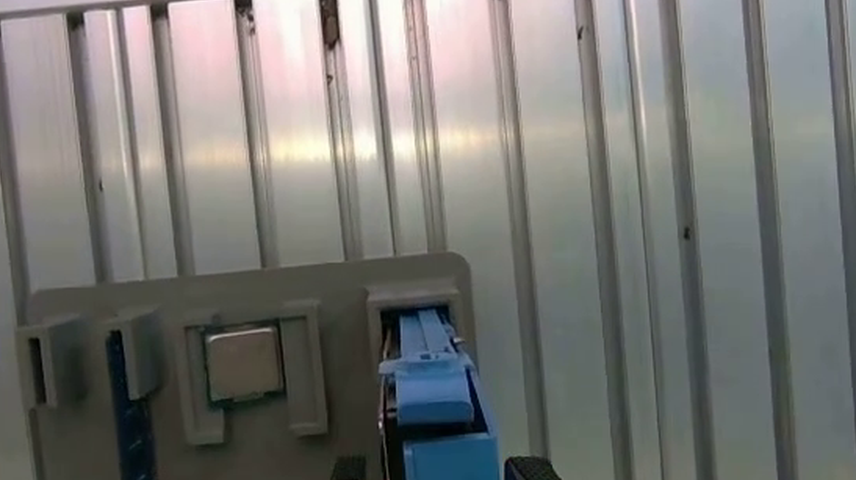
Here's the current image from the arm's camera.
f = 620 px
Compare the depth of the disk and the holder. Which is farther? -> holder
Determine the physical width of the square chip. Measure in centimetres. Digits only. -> 3.2
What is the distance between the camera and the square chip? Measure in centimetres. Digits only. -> 27.8
